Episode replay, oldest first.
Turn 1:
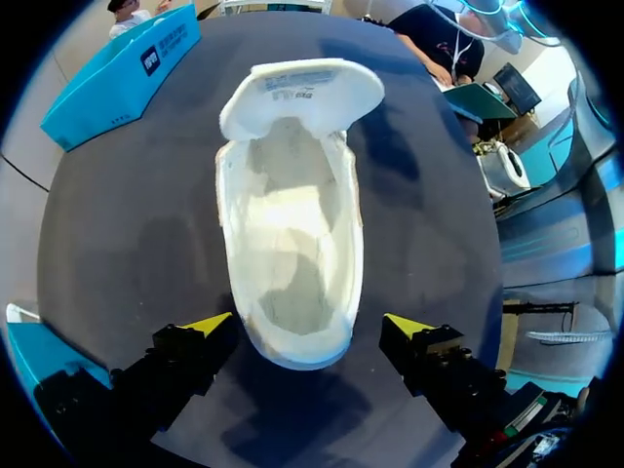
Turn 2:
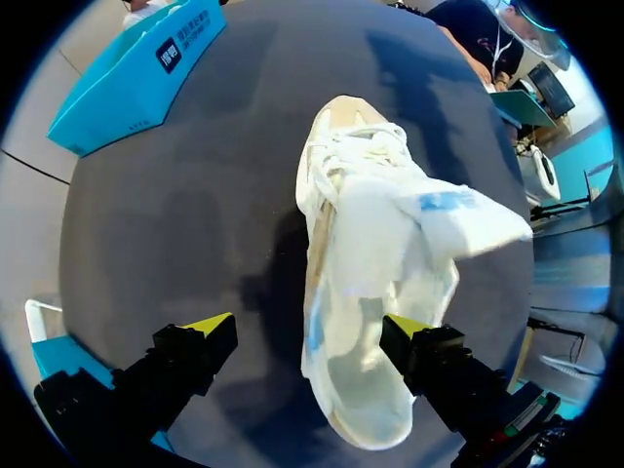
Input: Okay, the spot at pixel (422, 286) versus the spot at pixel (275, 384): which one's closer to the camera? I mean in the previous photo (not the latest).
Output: the spot at pixel (275, 384)
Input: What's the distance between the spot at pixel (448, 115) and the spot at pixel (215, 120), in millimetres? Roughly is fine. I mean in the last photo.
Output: ~346 mm
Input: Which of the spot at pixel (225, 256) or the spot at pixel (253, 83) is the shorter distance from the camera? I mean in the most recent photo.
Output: the spot at pixel (225, 256)
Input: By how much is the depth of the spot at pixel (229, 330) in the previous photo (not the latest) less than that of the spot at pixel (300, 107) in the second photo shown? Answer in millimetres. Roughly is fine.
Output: 126 mm
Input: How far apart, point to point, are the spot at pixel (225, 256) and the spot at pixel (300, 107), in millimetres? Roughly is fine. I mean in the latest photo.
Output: ~198 mm
